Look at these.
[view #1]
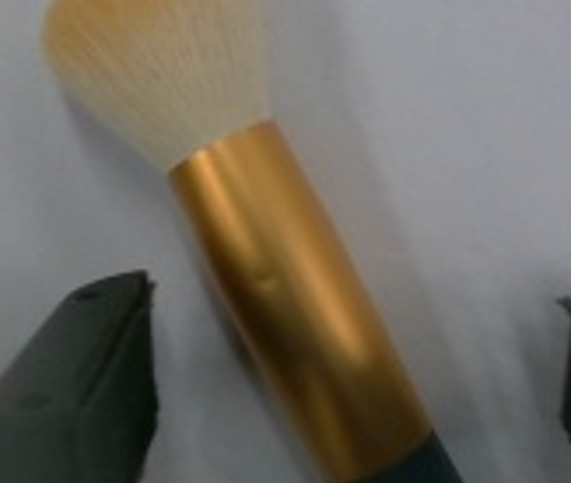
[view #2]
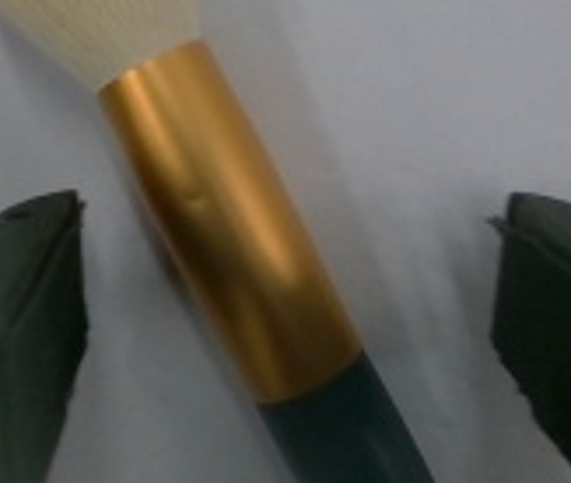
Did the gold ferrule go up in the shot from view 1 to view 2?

Yes

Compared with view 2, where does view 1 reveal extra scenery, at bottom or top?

Top

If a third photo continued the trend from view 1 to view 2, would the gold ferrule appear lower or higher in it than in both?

Higher

